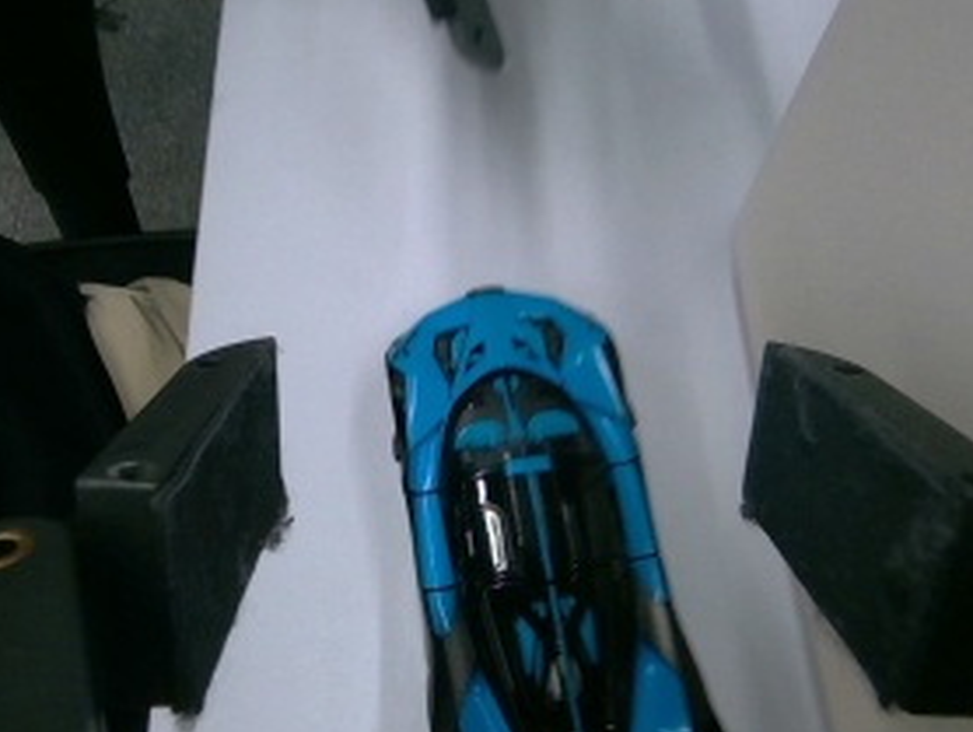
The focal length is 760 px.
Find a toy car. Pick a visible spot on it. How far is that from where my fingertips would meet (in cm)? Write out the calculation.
Where the fingertips would meet: pixel (500, 377), depth ≈ 11.2 cm
Toy car: pixel (561, 660), depth ≈ 17.9 cm
Forward = object depth - fingertip depth = 17.9 - 11.2 = 6.7 cm
Right of the fingertips ≈ 2.0 cm
Down from the fingertips ≈ 7.1 cm
Total distance = sqrt(forward^2 + right^2 + down^2) = sqrt(6.7^2 + 2.0^2 + 7.1^2) = 10.0 cm
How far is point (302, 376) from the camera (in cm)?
24.4
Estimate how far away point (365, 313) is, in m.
0.25
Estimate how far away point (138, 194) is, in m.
1.13
